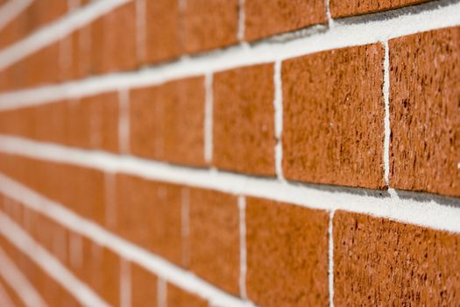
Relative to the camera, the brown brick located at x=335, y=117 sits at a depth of 0.442 m.
